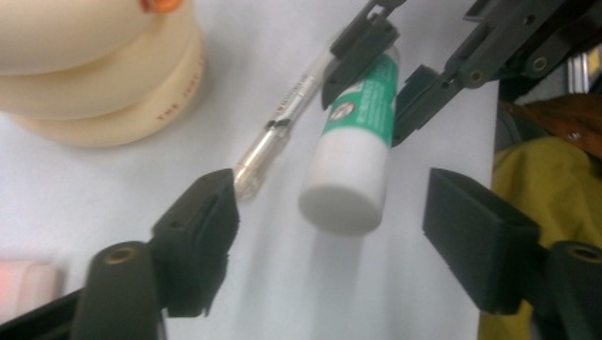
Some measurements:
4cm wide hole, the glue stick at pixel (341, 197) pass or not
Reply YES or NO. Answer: YES
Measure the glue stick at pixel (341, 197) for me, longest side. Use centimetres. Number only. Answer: 5.8
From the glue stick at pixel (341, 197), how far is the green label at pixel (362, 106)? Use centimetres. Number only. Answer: 3.7
